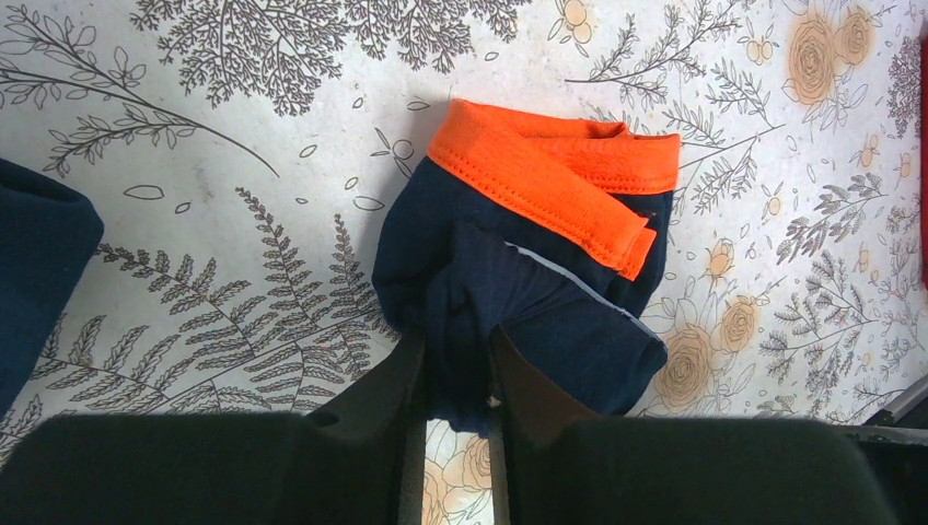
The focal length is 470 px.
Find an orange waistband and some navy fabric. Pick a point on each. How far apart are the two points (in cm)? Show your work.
Orange waistband: pixel (546, 164), depth ≈ 13.4 cm
Navy fabric: pixel (459, 284), depth ≈ 12.6 cm
Gap in the image plane ≈ 4.2 cm
Depth gap = 13.4 − 12.6 = 0.8 cm
Distance = √(gap in the image plane² + depth gap²) = √(4.2² + 0.8²) = 4.3 cm
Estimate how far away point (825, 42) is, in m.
0.243
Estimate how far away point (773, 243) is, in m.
0.244
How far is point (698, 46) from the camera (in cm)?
20.4
